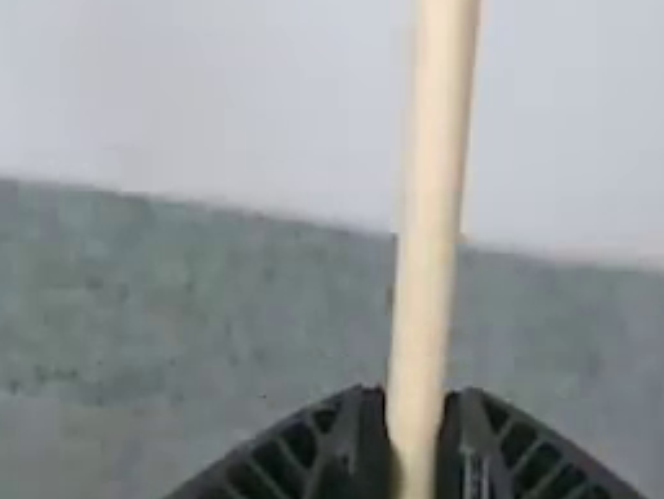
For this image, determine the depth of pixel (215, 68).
442 millimeters
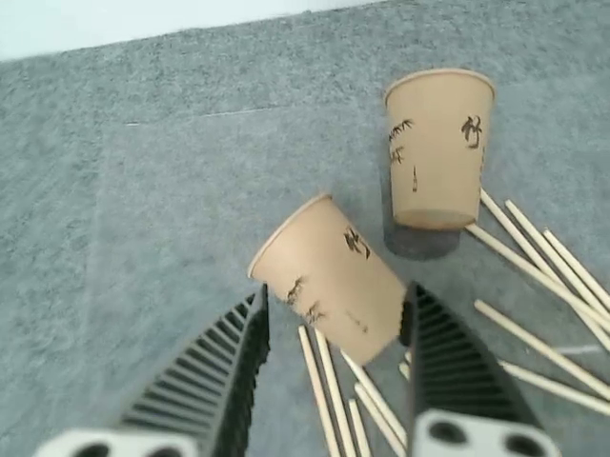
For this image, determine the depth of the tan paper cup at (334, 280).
230 millimeters
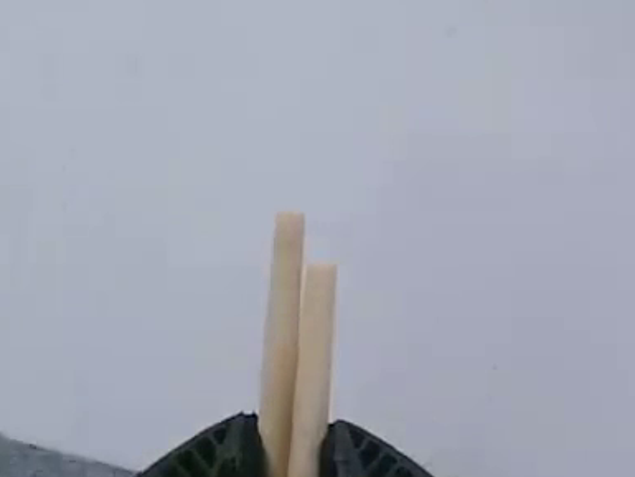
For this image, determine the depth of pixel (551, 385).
429 millimeters
